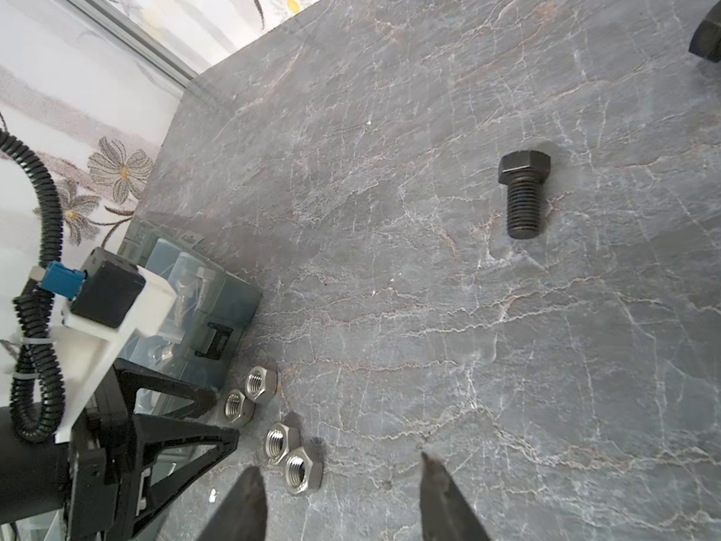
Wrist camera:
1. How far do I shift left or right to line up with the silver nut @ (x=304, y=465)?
Left: 21 millimeters
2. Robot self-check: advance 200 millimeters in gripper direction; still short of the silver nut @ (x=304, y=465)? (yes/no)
No
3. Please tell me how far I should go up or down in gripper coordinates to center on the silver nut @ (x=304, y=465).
Down: 139 millimeters
